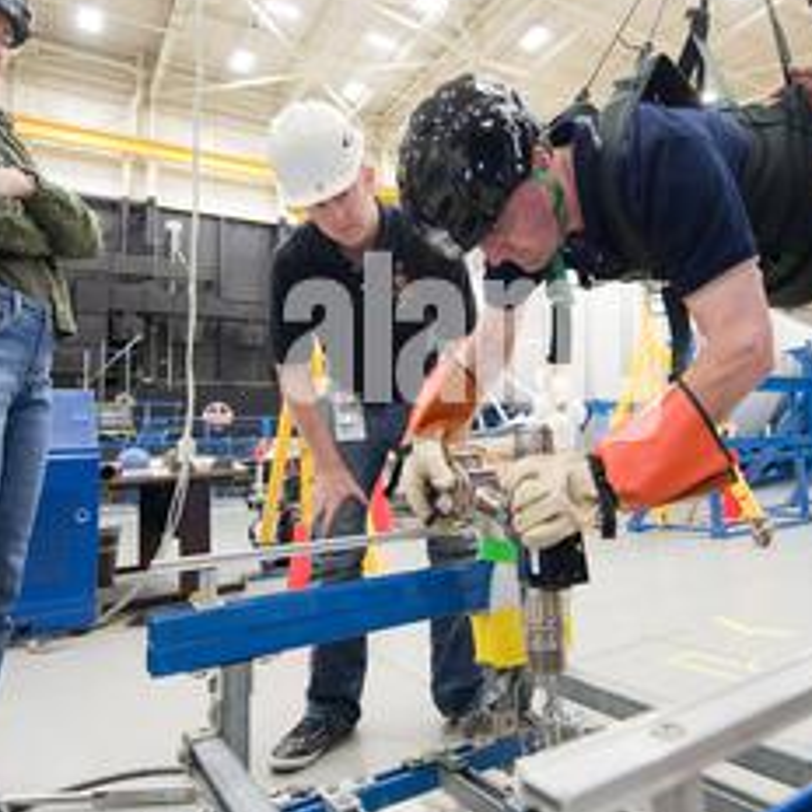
The width across the white hard hat works out to 0.23 metres.
The width across the work glove at <551, 498> works out to 0.14 metres.
The width across the black helmet at <467, 159> works out to 0.25 metres.
The range from the camera to the white hard hat is 1.81 metres.
The black helmet at <467, 159> sits 1.32 metres from the camera.
